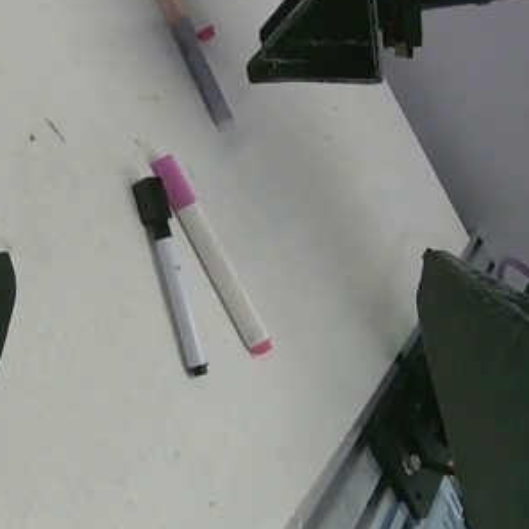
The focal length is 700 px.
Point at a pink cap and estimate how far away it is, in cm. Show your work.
Pixel: (167, 170)
Opposite edges: (161, 158), (185, 206)
Size in the image = √((185 − 161)² + (206 − 158)²) = 54 px
True size ≈ 3.0 cm
Depth = focal length × true size / size in the image = 700 × 3.0 / 54 = 38.9 cm
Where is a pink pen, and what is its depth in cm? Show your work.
Pixel: (206, 247)
Opposite edges: (160, 157), (264, 353)
Size in the image = √((264 − 160)² + (353 − 157)²) = 222 px
True size ≈ 12.2 cm
Depth = focal length × true size / size in the image = 700 × 12.2 / 222 = 38.5 cm
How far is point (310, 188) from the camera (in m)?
0.519
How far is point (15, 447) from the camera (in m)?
0.262
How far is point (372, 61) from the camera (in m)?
0.386
